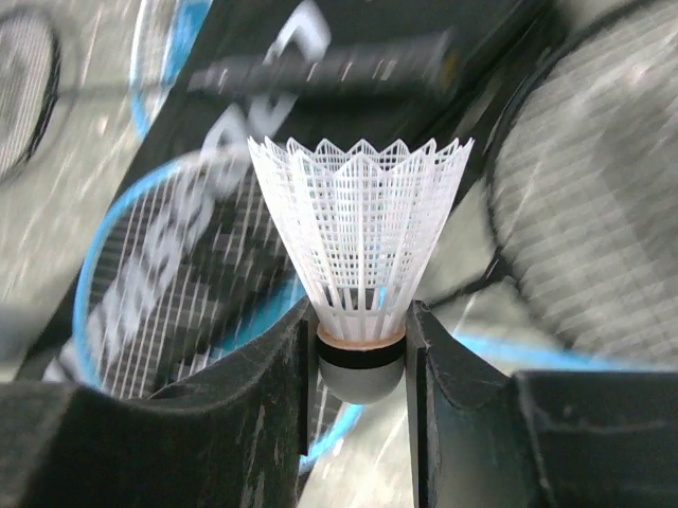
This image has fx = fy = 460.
Order the spot at x=522, y=161 and the spot at x=323, y=314 by distance to the camera: which is closest?
(A) the spot at x=323, y=314
(B) the spot at x=522, y=161
A

Order the spot at x=130, y=177 and the spot at x=430, y=300 by distance to the camera: which is closest?
(A) the spot at x=430, y=300
(B) the spot at x=130, y=177
A

Order the spot at x=529, y=199 and the spot at x=301, y=247 by distance to the camera: which is closest?
(A) the spot at x=301, y=247
(B) the spot at x=529, y=199
A

Give the depth of the spot at x=630, y=91 relative to the camera.
(A) 13 cm
(B) 22 cm
(C) 5 cm
(D) 8 cm
B

